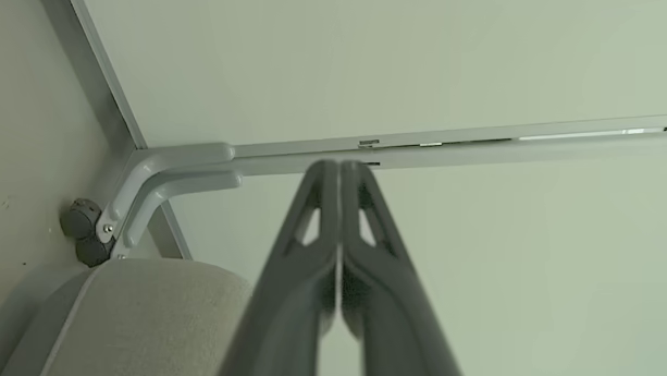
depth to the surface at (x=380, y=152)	95.3 cm
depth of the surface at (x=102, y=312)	66.2 cm
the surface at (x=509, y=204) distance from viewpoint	103.3 cm
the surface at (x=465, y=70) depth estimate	84.0 cm
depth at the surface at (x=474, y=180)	99.6 cm
